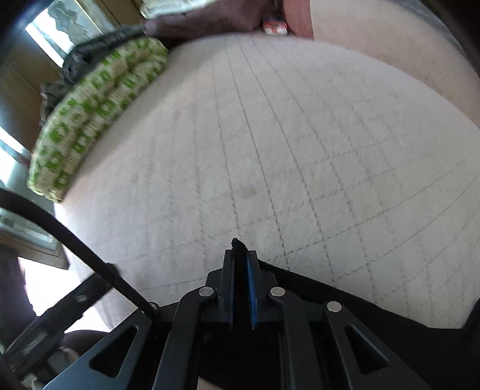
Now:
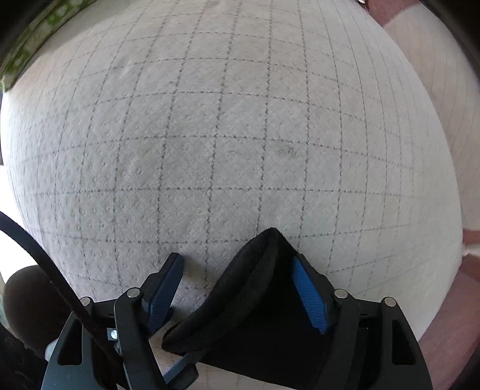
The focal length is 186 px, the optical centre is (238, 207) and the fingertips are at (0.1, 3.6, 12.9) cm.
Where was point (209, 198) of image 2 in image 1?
[203, 245]
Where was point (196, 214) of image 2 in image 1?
[197, 259]
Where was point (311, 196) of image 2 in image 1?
[283, 217]
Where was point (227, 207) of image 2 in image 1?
[217, 248]
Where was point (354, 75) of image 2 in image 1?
[292, 104]
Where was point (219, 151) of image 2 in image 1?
[203, 213]
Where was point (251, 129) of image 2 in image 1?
[220, 190]
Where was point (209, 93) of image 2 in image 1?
[189, 179]
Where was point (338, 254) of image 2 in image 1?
[339, 257]
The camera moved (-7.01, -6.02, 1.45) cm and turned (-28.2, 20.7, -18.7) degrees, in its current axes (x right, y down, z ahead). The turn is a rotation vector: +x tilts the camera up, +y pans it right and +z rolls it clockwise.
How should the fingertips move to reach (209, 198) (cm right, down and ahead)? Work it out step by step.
In image 1: (203, 245)
Lens distortion: small
With the camera's turn undone = (203, 245) rotated by (28.2, -20.7, 18.7) degrees = (125, 121)
Parallax in x = 125 - 209 = -84 px
Pixels from centre = 125 - 238 = -113 px
Depth = (focal length · move right - pixels from centre · move ahead) / parallax = (186 · (-7.01) - (-113) · 1.45) / (-84) = (-1303.86 - (-163.85)) / (-84) = -1140.01 / (-84) = 13.6 cm
Right of the camera = (x - centre x) · depth / focal length = (209 - 238) · 13.6 / 186 = -2.1 cm
Down from the camera = (y - centre y) · depth / focal length = (198 - 207) · 13.6 / 186 = -0.7 cm
Offset = (right, down, depth) - fingertips = (-2.1, -0.7, 13.6) - (0.1, 3.6, 12.9) = (-2.2, -4.3, 0.7) cm
If I closed now, would that point be between the fingertips? no
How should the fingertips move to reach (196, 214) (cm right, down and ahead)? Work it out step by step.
In image 1: (197, 259)
Lens distortion: small
With the camera's turn undone = (197, 259) rotated by (28.2, -20.7, 18.7) degrees = (114, 135)
Parallax in x = 114 - 196 = -82 px
Pixels from centre = 114 - 238 = -124 px
Depth = (focal length · move right - pixels from centre · move ahead) / parallax = (186 · (-7.01) - (-124) · 1.45) / (-82) = (-1303.86 - (-179.8)) / (-82) = -1124.06 / (-82) = 13.7 cm
Right of the camera = (x - centre x) · depth / focal length = (196 - 238) · 13.7 / 186 = -3.1 cm
Down from the camera = (y - centre y) · depth / focal length = (214 - 207) · 13.7 / 186 = 0.5 cm
Offset = (right, down, depth) - fingertips = (-3.1, 0.5, 13.7) - (0.1, 3.6, 12.9) = (-3.2, -3.1, 0.8) cm
If I closed now, would that point be between the fingertips? no
